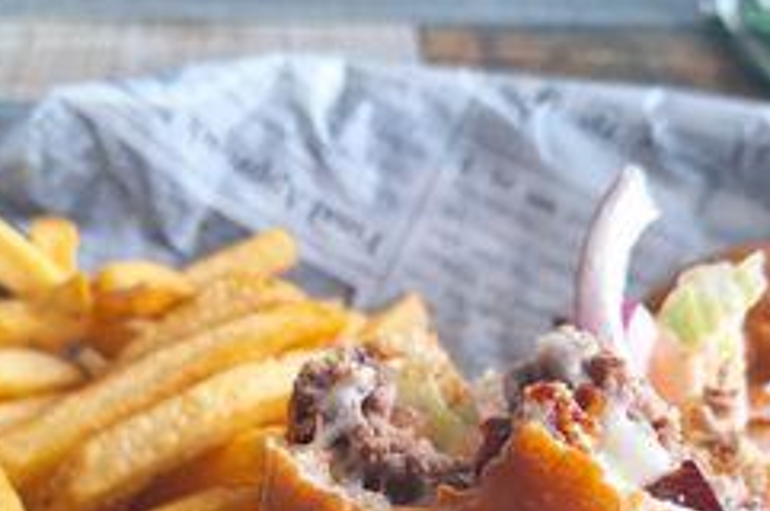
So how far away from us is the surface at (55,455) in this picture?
0.319 meters
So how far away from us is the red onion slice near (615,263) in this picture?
0.314 meters
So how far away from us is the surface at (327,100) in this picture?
0.407 meters
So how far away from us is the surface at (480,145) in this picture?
0.410 meters
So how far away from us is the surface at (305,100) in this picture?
0.406 meters
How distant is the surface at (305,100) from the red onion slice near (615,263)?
0.111 meters
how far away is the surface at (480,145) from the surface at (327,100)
0.030 meters
